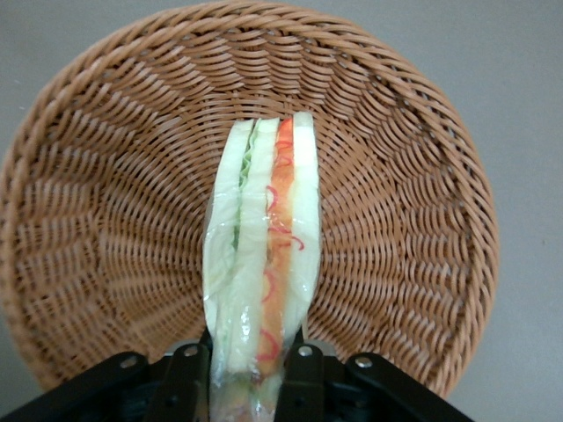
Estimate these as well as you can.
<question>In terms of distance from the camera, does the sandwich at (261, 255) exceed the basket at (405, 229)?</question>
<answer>no</answer>
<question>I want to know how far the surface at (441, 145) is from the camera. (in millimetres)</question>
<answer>186 millimetres</answer>
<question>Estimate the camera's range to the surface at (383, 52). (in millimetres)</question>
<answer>176 millimetres</answer>
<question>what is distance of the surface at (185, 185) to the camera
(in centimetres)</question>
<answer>23.1 centimetres</answer>
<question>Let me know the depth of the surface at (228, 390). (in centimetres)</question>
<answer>12.3 centimetres</answer>
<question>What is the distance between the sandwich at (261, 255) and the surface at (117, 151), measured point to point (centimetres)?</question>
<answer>14.5 centimetres</answer>
